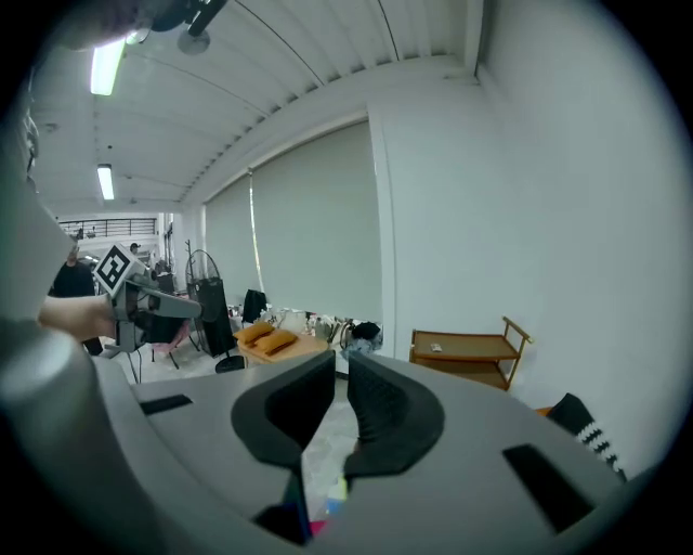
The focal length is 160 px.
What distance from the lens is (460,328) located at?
1.01m

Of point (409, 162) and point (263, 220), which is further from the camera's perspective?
point (263, 220)

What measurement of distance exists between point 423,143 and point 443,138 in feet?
0.51

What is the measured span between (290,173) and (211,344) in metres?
2.31

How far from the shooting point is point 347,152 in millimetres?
1303

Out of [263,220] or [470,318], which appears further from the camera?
[263,220]

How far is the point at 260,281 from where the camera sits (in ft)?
6.71

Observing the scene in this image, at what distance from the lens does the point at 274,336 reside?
1338mm

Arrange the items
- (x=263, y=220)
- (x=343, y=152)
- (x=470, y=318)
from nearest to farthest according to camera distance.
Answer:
(x=470, y=318) → (x=343, y=152) → (x=263, y=220)

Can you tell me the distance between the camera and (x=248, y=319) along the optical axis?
2.00 meters

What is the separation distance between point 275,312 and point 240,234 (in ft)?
4.12

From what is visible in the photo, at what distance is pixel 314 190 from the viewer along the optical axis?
4.937 feet

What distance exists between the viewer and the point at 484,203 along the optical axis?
85.8cm

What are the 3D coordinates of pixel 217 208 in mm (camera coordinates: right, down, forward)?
(-2302, -1116, 2400)

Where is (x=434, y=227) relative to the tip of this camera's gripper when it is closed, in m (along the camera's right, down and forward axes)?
(0.634, -0.356, 0.926)

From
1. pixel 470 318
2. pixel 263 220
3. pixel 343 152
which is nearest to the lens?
pixel 470 318

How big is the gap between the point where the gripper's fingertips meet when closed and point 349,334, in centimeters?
141.7

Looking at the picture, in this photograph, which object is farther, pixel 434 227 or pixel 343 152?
pixel 343 152

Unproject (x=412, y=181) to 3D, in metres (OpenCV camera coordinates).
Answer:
(0.490, -0.648, 1.054)

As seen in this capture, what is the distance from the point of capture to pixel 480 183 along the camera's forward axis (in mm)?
850

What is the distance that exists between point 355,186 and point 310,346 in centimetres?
147.7

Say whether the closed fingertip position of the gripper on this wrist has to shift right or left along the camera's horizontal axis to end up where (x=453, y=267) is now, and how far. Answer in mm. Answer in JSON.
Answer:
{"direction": "right", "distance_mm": 756}

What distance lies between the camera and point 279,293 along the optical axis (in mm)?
1922

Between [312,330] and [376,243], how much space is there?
1.12 m

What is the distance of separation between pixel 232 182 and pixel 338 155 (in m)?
1.81

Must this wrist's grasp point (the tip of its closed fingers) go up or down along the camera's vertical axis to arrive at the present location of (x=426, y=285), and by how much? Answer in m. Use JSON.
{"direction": "down", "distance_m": 0.056}

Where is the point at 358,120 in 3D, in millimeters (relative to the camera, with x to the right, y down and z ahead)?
(129, -1348, 1162)
